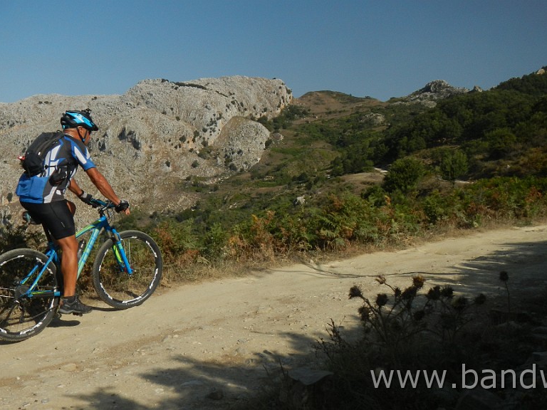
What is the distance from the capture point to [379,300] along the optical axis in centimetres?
326

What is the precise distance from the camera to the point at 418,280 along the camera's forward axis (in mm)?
3381

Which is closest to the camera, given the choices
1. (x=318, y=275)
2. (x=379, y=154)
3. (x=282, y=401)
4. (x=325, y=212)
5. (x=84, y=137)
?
(x=282, y=401)

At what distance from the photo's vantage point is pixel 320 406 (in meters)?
2.82

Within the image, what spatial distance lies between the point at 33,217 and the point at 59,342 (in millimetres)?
1378

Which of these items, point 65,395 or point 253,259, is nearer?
point 65,395

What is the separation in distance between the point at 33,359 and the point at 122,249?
1853mm

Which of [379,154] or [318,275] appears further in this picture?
[379,154]

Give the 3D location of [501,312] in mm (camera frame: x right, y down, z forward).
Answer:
(2166, 1031, 4421)

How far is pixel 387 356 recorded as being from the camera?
3.27 meters

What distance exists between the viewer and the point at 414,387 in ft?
9.43

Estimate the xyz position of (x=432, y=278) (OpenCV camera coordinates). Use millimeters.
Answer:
(2230, 1037, 6456)

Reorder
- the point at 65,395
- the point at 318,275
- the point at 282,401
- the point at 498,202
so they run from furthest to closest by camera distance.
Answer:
the point at 498,202, the point at 318,275, the point at 65,395, the point at 282,401

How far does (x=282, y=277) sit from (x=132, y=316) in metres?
2.46

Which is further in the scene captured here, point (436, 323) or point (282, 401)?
point (436, 323)

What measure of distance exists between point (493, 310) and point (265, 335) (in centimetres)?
223

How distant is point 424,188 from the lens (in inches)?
1480

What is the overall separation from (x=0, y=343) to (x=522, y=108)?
79.9 m

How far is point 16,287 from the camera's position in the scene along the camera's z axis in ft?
15.4

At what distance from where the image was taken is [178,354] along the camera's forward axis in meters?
4.25

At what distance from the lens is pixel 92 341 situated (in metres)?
4.68

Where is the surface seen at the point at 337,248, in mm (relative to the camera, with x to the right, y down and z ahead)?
(1201, 823, 8513)

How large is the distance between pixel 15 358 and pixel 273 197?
6012 cm
